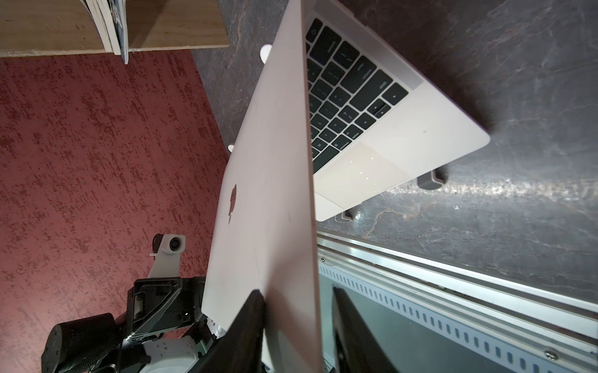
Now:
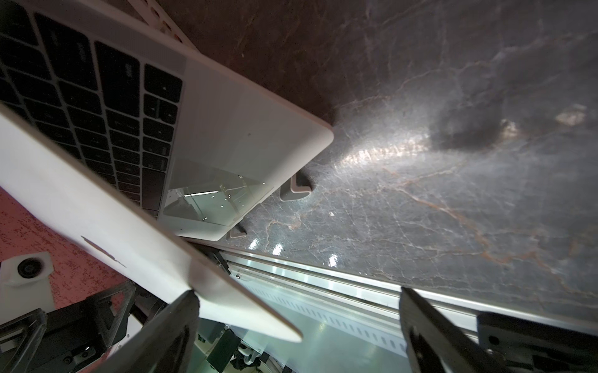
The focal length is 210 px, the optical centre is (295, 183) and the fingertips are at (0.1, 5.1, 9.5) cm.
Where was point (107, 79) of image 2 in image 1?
[365, 88]
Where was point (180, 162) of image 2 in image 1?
[357, 145]
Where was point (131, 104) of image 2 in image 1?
[364, 103]
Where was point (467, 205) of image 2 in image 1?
out of view
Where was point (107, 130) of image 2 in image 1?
[334, 117]
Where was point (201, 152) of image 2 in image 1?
[380, 140]
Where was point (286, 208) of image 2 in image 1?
[407, 199]
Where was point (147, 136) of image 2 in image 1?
[354, 124]
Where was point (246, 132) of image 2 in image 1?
[423, 130]
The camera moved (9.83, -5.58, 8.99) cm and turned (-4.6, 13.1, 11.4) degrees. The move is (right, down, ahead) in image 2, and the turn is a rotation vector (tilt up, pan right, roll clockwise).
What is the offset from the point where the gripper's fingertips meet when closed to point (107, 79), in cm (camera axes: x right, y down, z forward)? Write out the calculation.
Match in image 1: (365, 88)
Lens distortion: small
With the camera's turn undone = (365, 88) rotated by (4.6, -13.1, -11.4) degrees = (295, 64)
Disparity in x = 295 − 107 = 188 px
Pixels from centre = 295 − 295 = 0 px
Depth = (focal length × move right − pixels from centre × move ahead) / disparity = (210 × 9.83 − 0 × 8.99) / 188 = (2064.3 − 0) / 188 = 2064.3 / 188 = 11.0 cm
Right of the camera ≈ -9.9 cm
Down from the camera ≈ -5.1 cm
Offset = (right, down, depth) − fingertips = (-9.9, -5.1, 11.0) − (0.1, 5.1, 9.5) = (-10.0, -10.2, 1.5) cm
Between the fingers? no
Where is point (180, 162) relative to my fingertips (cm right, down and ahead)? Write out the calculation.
Match in image 1: (357, 145)
Lens distortion: small
With the camera's turn undone = (357, 145) rotated by (4.6, -13.1, -11.4) degrees = (298, 122)
Disparity in x = 298 − 180 = 118 px
Pixels from centre = 298 − 295 = 3 px
Depth = (focal length × move right − pixels from centre × move ahead) / disparity = (210 × 9.83 − 3 × 8.99) / 118 = (2064.3 − 26.97) / 118 = 2037.33 / 118 = 17.3 cm
Right of the camera = (x − centre x) × depth / focal length = (180 − 295) × 17.3 / 210 = -9.5 cm
Down from the camera = (y − centre y) × depth / focal length = (162 − 183) × 17.3 / 210 = -1.7 cm
Offset = (right, down, depth) − fingertips = (-9.5, -1.7, 17.3) − (0.1, 5.1, 9.5) = (-9.6, -6.8, 7.8) cm
Between the fingers? no
